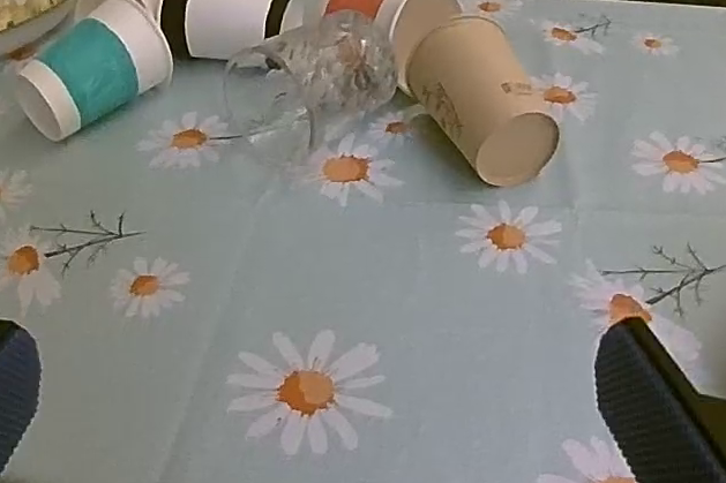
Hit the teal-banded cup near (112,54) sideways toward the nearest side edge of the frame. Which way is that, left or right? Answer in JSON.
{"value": "left"}
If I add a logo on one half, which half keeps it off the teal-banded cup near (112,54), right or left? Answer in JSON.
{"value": "right"}
